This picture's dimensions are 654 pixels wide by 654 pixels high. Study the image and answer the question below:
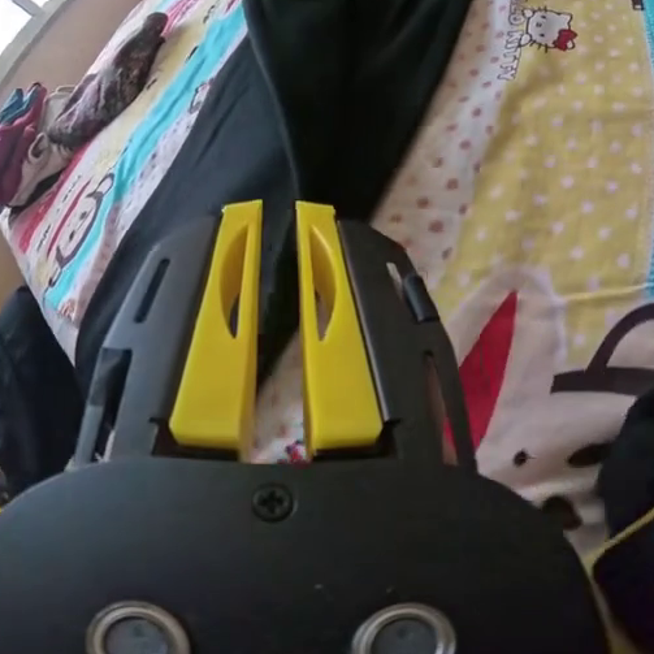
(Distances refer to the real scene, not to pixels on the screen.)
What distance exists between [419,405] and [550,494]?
122mm

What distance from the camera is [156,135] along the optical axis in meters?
0.40

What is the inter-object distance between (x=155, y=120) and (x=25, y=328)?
0.46 m

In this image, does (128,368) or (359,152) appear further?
(359,152)

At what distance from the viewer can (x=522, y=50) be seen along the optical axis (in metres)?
0.19

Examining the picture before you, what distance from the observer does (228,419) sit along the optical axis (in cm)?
6.7

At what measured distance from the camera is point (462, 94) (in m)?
0.21

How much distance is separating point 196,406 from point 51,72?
181.9 cm

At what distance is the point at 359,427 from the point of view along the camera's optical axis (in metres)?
0.07

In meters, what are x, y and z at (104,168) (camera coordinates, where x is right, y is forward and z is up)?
(-0.345, 0.457, 0.231)

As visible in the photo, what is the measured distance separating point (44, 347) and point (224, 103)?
538 millimetres

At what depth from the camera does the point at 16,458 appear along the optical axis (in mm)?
415

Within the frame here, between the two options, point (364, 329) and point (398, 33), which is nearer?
point (364, 329)

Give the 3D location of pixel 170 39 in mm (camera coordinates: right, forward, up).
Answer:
(-295, 506, 540)

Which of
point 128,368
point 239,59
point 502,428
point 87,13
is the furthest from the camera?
point 87,13

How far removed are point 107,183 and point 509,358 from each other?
0.52m

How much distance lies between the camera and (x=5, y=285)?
4.092 ft

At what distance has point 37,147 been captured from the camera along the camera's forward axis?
549mm

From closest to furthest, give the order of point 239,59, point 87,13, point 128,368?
point 128,368
point 239,59
point 87,13

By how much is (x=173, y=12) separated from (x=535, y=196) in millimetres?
899

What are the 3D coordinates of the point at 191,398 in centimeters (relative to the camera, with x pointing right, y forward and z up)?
(-2.5, 6.8, -1.5)

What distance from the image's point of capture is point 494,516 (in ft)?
0.18

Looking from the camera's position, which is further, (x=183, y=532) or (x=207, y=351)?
(x=207, y=351)
